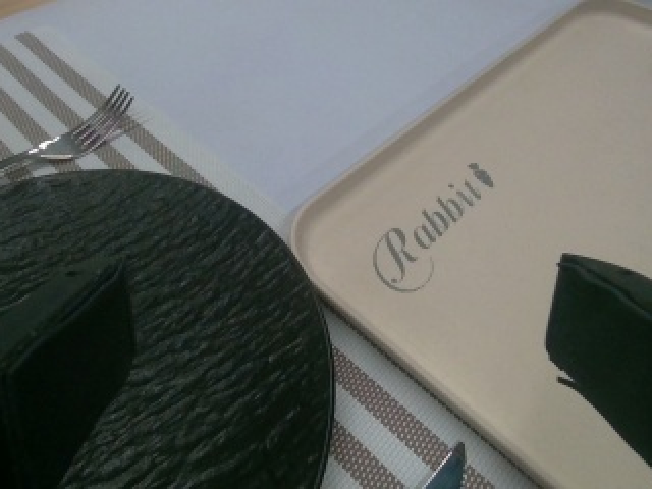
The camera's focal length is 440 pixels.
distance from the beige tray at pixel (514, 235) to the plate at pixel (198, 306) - 162 mm
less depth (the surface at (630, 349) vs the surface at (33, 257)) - the surface at (630, 349)
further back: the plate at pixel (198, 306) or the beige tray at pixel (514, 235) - the beige tray
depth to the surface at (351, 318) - 192 mm
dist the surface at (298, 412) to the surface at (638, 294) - 111 mm
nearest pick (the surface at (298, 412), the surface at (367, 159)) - the surface at (298, 412)
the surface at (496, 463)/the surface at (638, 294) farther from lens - the surface at (496, 463)
